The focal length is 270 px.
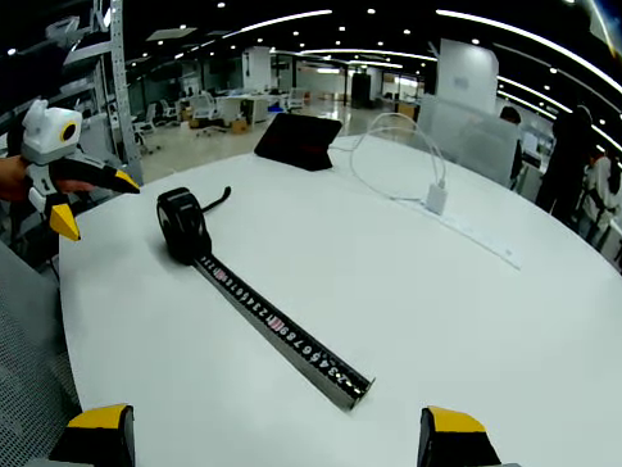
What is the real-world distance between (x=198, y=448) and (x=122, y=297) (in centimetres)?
20.4

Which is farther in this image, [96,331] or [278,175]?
[278,175]

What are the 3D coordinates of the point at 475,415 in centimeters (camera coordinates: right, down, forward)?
(15.3, 14.9, 16.7)

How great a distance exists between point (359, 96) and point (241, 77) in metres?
2.612

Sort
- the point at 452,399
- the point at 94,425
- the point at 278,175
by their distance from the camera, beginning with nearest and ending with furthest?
the point at 94,425, the point at 452,399, the point at 278,175

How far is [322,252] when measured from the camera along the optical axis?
351 mm

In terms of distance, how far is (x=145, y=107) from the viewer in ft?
14.742

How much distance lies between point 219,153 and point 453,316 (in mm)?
3438

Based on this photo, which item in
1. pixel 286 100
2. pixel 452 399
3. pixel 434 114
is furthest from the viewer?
pixel 286 100

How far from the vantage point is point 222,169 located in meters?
0.625

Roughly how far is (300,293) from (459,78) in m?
5.266

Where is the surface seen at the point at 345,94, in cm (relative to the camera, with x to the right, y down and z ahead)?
(81.0, -302.4, 529.9)

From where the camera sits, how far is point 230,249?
13.55 inches

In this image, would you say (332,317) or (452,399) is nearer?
(452,399)

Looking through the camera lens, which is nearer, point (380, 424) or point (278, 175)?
point (380, 424)

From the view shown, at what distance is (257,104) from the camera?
4.495 m

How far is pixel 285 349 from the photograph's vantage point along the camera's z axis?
0.216 metres

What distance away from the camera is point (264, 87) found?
5.388 meters

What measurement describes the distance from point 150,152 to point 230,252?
414.6 cm

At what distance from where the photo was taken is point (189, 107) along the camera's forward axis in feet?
15.349

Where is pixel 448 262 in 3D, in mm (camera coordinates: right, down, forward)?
(199, 35, 355)

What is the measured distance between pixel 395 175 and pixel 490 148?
0.691 m

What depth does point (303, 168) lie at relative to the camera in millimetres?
638
